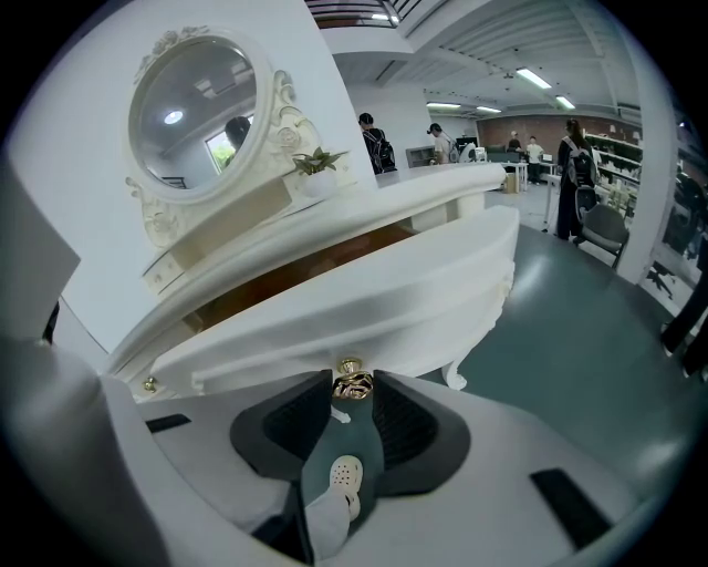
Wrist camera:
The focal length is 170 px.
<question>Tell me the distance between the camera and the spot at pixel (349,357). Give it in mm. Just the number.</question>
<answer>105</answer>
<question>How far away from the viewer does the spot at pixel (474,178) sit? Give it in mm. Just the number.</question>
<answer>151</answer>
<question>How far does the spot at pixel (416,188) lie from the point of view of this shot? Give it in mm. Just the number.</question>
<answer>139</answer>
<question>From this vantage point, how far off is the spot at pixel (396,378)? Give it in mm. Just the number.</question>
<answer>86</answer>
<question>Say the depth of the spot at pixel (306,188). Give it in mm. Just the number.</question>
<answer>272</answer>
